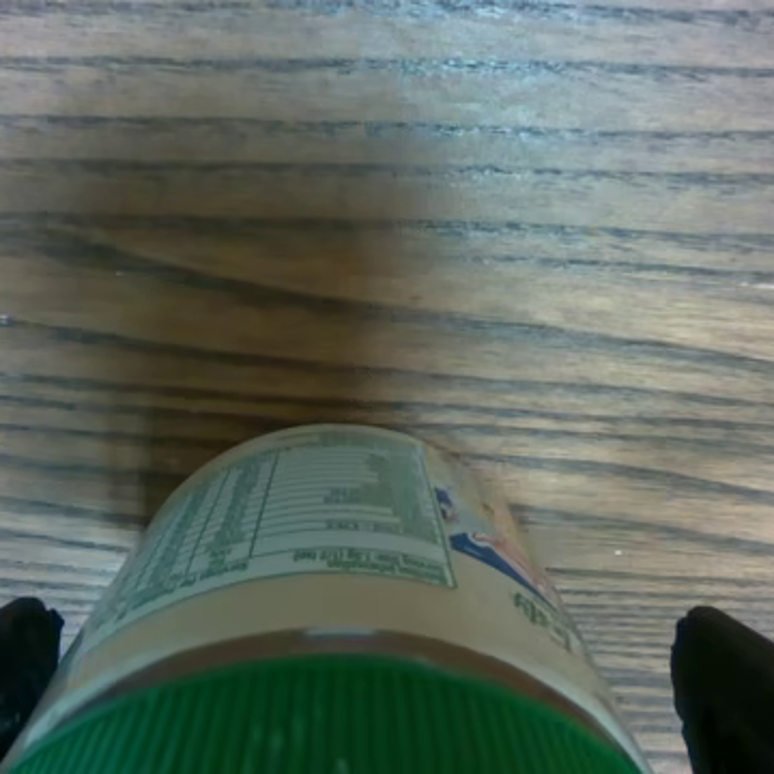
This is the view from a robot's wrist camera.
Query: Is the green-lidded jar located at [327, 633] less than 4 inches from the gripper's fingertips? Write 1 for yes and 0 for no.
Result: 1
